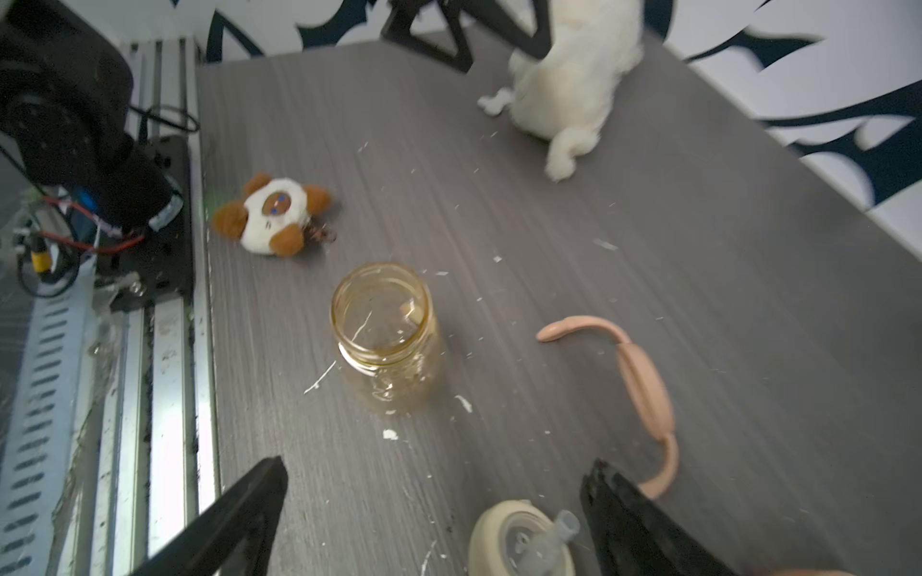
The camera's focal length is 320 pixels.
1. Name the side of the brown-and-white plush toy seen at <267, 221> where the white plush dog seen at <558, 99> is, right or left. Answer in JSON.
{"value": "right"}
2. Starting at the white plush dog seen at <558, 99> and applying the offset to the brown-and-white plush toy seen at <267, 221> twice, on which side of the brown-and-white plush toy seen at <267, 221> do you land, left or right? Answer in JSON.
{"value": "left"}
